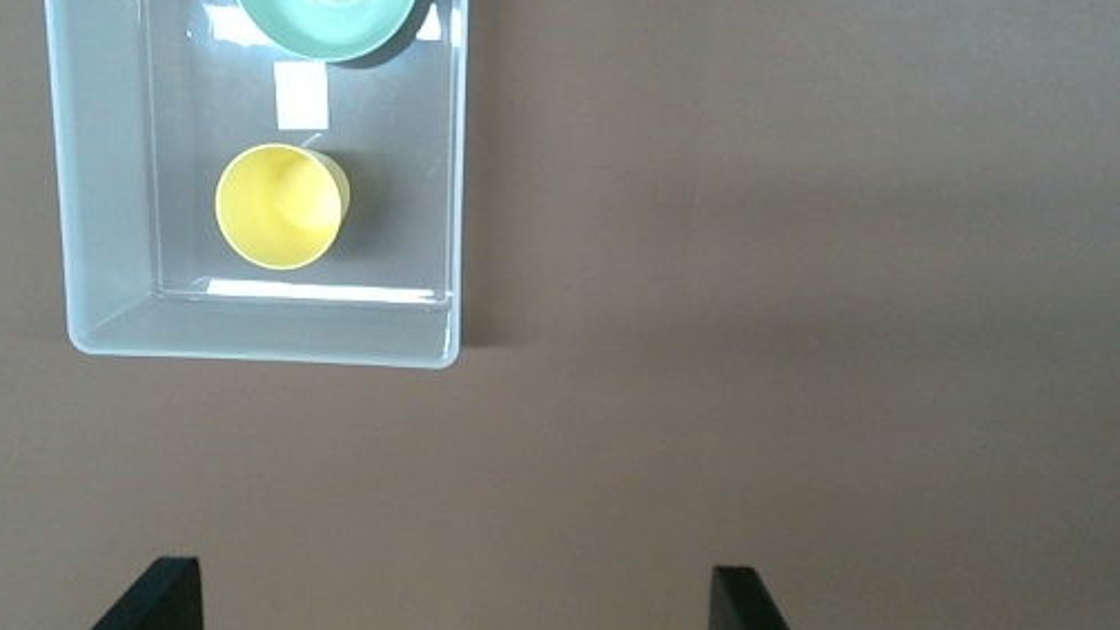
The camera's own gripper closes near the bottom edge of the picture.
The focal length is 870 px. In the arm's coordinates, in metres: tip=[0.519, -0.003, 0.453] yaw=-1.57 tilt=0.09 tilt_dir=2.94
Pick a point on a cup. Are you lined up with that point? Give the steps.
Cup: at (279, 201)
Going straight down, the gripper lands at: (510, 259)
Error right in the picture ≈ -0.148 m
Error up in the picture ≈ 0.048 m
Picture right, in the arm's axes = (cos(yaw), sin(yaw)) = (cos(-1.57), sin(-1.57)) = (0.001, -1.000)
Picture up, in the arm's axes = (-sin(yaw), cos(yaw)) = (1.000, 0.001)
Move = error right × picture right + error up × picture up = -0.148 × (0.001, -1.000) + 0.048 × (1.000, 0.001) = (0.048, 0.148) m
Goal = tip + move = (0.519, -0.003) + (0.048, 0.148) = (0.567, 0.145) m
Length of the move = √(0.048² + 0.148²) = 0.156 m
Lined up (within 0.02 m)? 0.156 ≥ 0.02, so no
